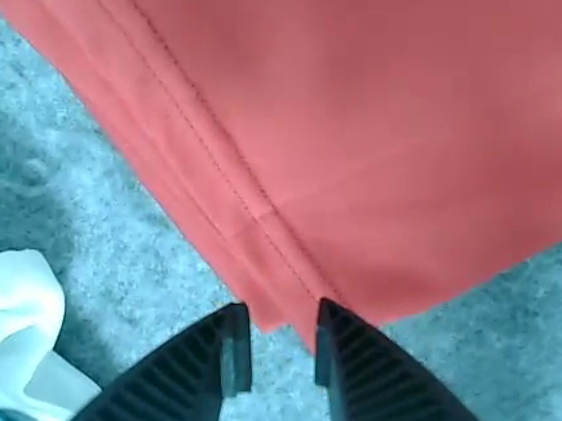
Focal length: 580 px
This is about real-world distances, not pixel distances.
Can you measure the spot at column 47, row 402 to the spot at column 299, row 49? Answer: ~4.9 inches
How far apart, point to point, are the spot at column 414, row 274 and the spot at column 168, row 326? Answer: ~3.4 inches
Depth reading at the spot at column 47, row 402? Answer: ~6.7 inches
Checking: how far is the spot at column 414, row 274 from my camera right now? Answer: ~7.8 inches
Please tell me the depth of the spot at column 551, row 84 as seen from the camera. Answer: ~6.7 inches
